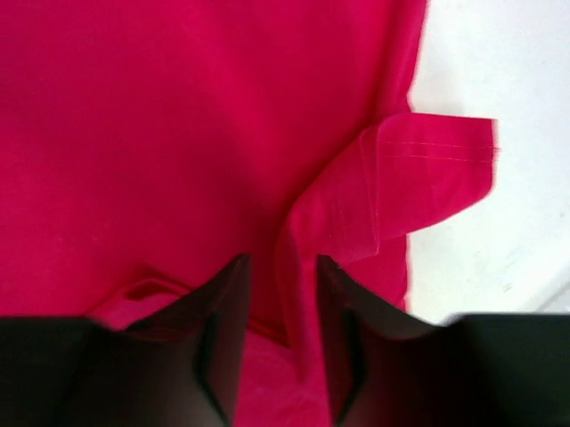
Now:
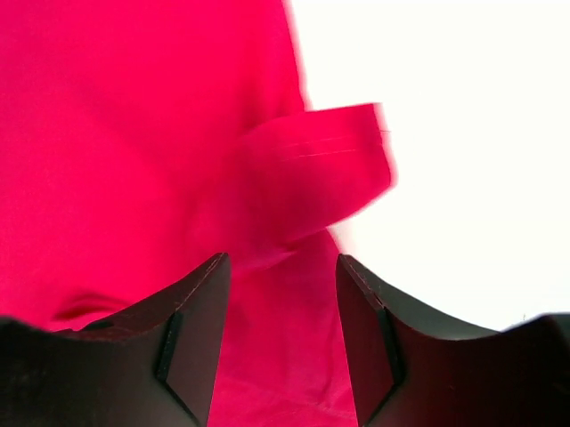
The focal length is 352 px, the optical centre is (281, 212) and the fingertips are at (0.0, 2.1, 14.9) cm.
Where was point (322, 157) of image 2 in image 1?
[434, 160]
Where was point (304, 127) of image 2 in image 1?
[418, 127]
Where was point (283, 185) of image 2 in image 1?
[386, 181]
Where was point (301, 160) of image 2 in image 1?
[412, 160]
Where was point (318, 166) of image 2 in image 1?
[427, 169]
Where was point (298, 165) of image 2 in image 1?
[407, 165]
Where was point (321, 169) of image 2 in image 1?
[429, 172]
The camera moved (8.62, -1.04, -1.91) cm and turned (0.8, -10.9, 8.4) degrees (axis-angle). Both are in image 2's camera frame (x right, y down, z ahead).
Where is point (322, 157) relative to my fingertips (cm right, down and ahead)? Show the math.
Match in image 1: (434, 160)
Lens distortion: small
Corrected for the turn = (434, 160) rotated by (-0.8, 10.9, -8.4) degrees = (511, 130)
Shift in x = 511 - 322 = 189 px
Pixels from centre = 511 - 281 = 230 px
Depth = (focal length * move right - pixels from centre * move ahead) / shift = (352 * 8.62 - 230 * (-1.91)) / 189 = (3034.24 - (-439.3)) / 189 = 3473.54 / 189 = 18.4 cm
Right of the camera = (x - centre x) * depth / focal length = (322 - 281) * 18.4 / 352 = 2.1 cm
Down from the camera = (y - centre y) * depth / focal length = (157 - 212) * 18.4 / 352 = -2.9 cm
Offset = (right, down, depth) - fingertips = (2.1, -2.9, 18.4) - (0.0, 2.1, 14.9) = (2.1, -5.0, 3.5) cm
Between the fingers? no
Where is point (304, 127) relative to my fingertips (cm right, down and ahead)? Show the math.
Match in image 1: (418, 127)
Lens distortion: small
Corrected for the turn = (418, 127) rotated by (-0.8, 10.9, -8.4) degrees = (486, 98)
Shift in x = 486 - 304 = 182 px
Pixels from centre = 486 - 281 = 205 px
Depth = (focal length * move right - pixels from centre * move ahead) / shift = (352 * 8.62 - 205 * (-1.91)) / 182 = (3034.24 - (-391.55)) / 182 = 3425.79 / 182 = 18.8 cm
Right of the camera = (x - centre x) * depth / focal length = (304 - 281) * 18.8 / 352 = 1.2 cm
Down from the camera = (y - centre y) * depth / focal length = (127 - 212) * 18.8 / 352 = -4.5 cm
Offset = (right, down, depth) - fingertips = (1.2, -4.5, 18.8) - (0.0, 2.1, 14.9) = (1.2, -6.6, 3.9) cm
Between the fingers? no
